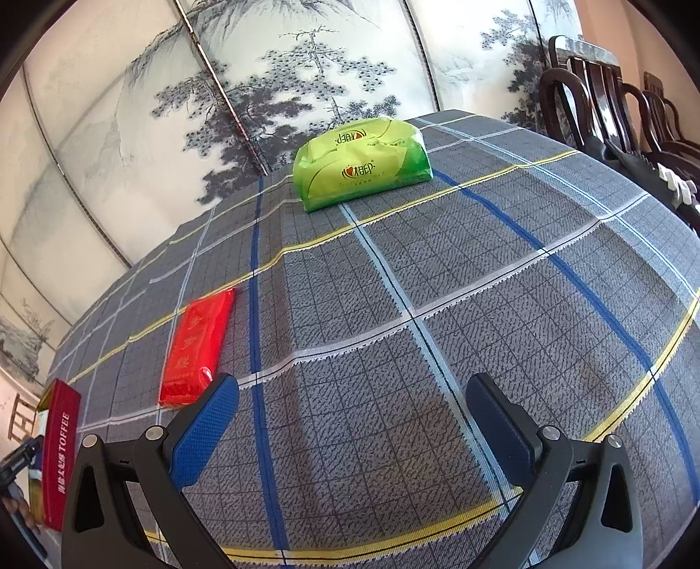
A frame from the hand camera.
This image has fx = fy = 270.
Input: Which one is more distant from the lens: point (222,390) or point (393,201)? Answer in a sentence.
Output: That would be point (393,201).
Input: What's the distance to point (202,342) from the camera position? Roughly is fine. Answer in a sentence.
Output: Point (202,342) sits about 22 centimetres away.
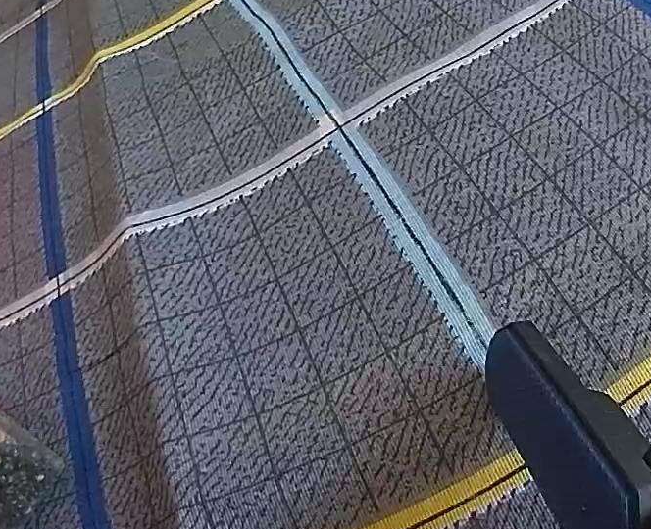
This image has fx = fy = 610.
Input: Which one is more distant from the lens: point (211,525) or point (451,92)? Answer in a sentence.
Output: That would be point (451,92).
Input: What's the distance to point (0,342) from the camera position? Roughly is fine. Answer in a sentence.
Output: Point (0,342) sits about 18 centimetres away.
